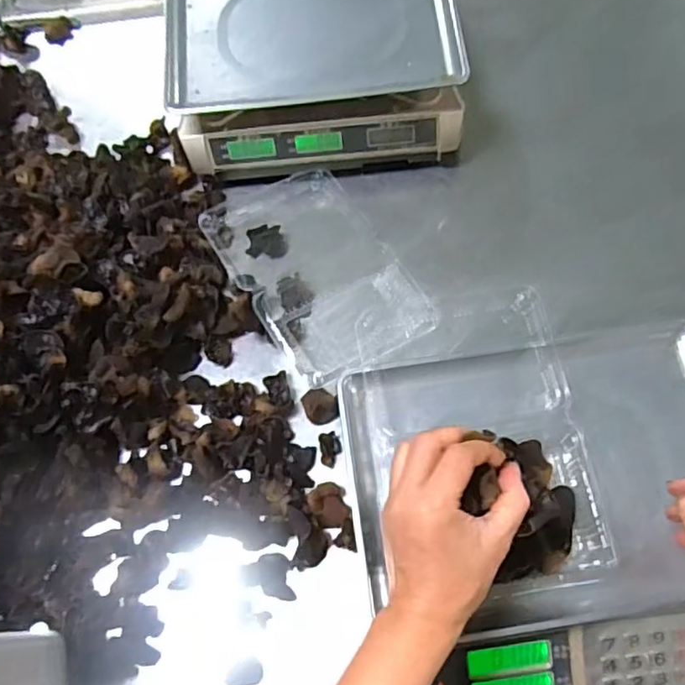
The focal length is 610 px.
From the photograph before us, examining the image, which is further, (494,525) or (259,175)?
(259,175)

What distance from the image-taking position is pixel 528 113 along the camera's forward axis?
825 millimetres

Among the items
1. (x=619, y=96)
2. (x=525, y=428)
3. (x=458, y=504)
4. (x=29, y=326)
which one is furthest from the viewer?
(x=619, y=96)

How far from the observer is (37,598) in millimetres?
596

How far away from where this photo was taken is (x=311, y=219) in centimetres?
75.9

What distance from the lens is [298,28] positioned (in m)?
0.767

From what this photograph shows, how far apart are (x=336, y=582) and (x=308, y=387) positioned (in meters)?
0.208

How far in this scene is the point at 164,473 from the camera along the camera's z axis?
0.626 metres

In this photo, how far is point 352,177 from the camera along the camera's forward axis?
800mm

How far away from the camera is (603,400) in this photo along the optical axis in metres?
0.547

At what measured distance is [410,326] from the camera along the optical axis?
2.260 feet

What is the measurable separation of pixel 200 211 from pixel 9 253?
0.681 ft

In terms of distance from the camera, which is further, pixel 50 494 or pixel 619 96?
pixel 619 96

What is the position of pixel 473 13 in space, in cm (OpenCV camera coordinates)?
(18.7, -45.9, 88.6)

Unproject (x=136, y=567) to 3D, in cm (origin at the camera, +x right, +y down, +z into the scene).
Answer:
(-20.8, 22.9, 61.7)

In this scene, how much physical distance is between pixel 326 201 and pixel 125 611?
514 millimetres

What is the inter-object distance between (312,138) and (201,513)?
17.65 inches

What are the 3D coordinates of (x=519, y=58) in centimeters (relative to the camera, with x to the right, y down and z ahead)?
(24.3, -38.5, 85.4)

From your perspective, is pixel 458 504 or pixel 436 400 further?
pixel 436 400

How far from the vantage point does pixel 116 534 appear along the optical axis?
0.621 m

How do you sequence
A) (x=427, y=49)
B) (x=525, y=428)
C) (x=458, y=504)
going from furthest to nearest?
(x=427, y=49)
(x=525, y=428)
(x=458, y=504)

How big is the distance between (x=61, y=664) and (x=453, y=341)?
1.617 ft

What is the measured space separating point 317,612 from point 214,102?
22.13 inches
